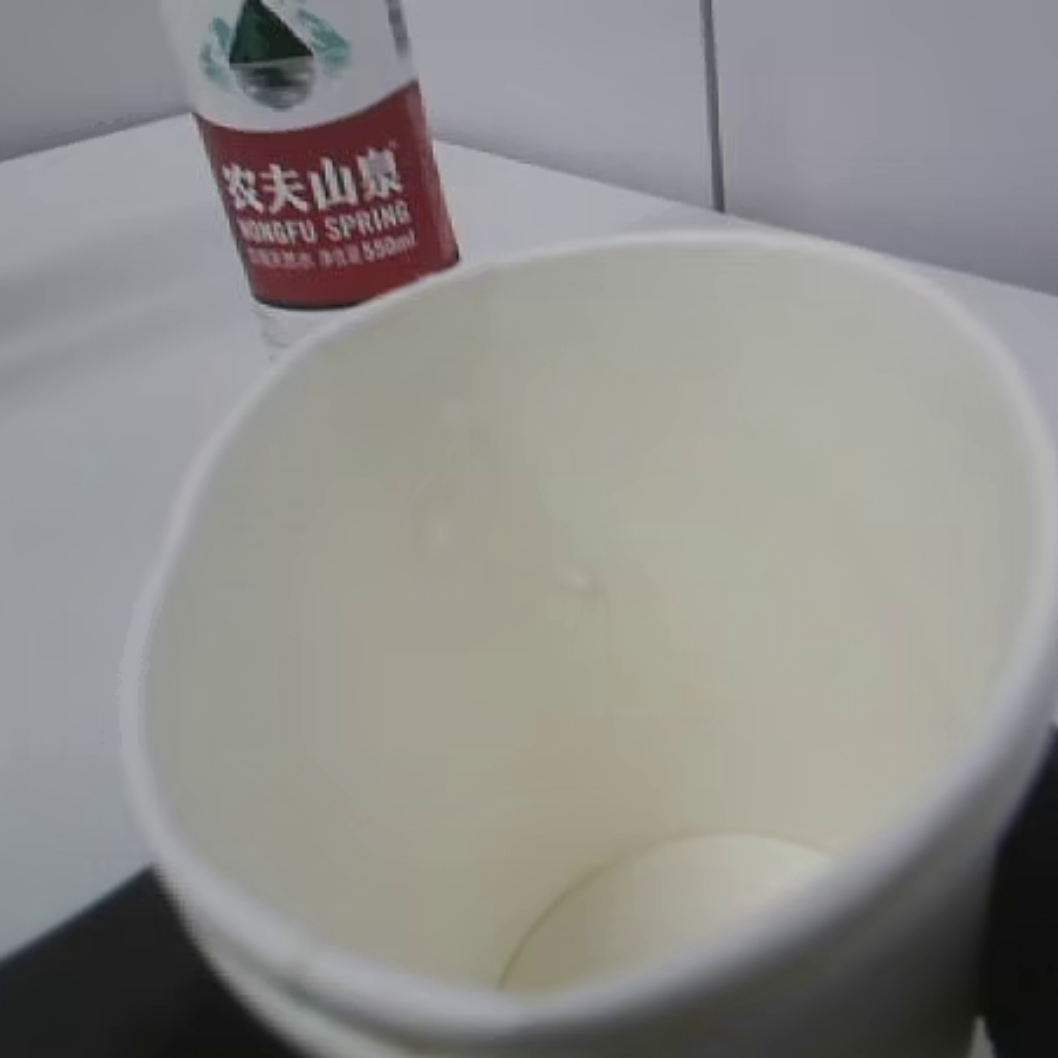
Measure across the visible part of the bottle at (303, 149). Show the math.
Real span: about 6.2 cm
Edge pixels: (213, 177), (422, 113)
Span in pixels = sqrt((422 - 213)^2 + (177 - 113)^2) = 219 px
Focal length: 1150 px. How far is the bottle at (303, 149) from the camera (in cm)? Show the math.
Depth = focal length * real span / span in pixels = 1150 * 6.2 / 219 = 32.6 cm
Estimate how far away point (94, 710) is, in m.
0.26
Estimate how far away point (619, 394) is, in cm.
12.4
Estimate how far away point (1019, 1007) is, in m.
0.10
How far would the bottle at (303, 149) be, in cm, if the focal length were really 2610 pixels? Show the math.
Depth = focal length * real span / span in pixels = 2610 * 6.2 / 219 = 73.9 cm
